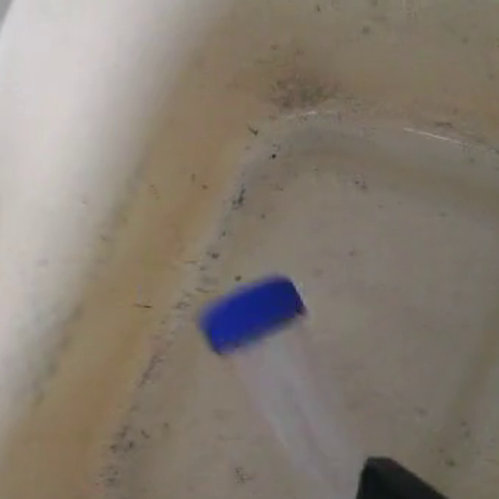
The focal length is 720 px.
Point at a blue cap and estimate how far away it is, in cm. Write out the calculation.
Position in the image: (259, 308)
Opposite edges: (205, 335), (296, 289)
Size in pixels = sqrt((296 - 205)^2 + (335 - 289)^2) = 102 px
True size ≈ 4.5 cm
Distance = focal length * true size / size in pixels = 720 * 4.5 / 102 = 31.8 cm
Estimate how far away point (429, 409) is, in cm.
27.7
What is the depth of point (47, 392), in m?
0.336
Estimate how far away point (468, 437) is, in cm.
26.9
